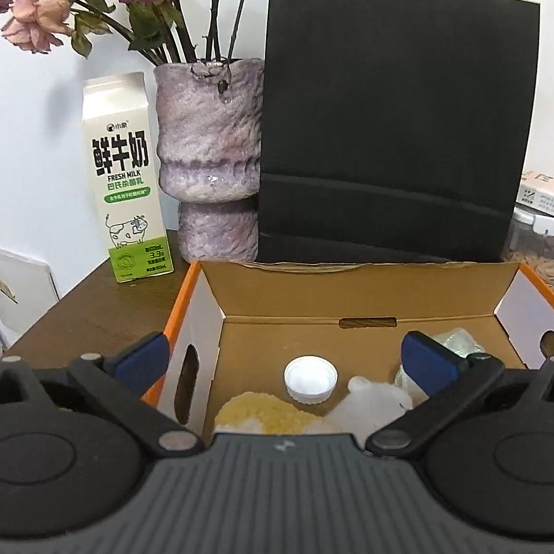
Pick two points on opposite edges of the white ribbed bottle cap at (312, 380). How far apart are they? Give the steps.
True span ~ 4.2 cm
Endpoints: (283, 372), (335, 387)
Apparent span = sqrt((335 - 283)**2 + (387 - 372)**2) = 54 px
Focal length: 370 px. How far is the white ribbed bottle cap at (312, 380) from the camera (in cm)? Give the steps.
Distance = focal length * true span / apparent span = 370 * 4.2 / 54 = 28.8 cm
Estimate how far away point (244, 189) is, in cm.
37.4
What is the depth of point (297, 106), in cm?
32.2
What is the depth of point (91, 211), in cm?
59.8
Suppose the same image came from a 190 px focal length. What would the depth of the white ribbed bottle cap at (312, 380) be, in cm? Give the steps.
Distance = focal length * true span / apparent span = 190 * 4.2 / 54 = 14.8 cm
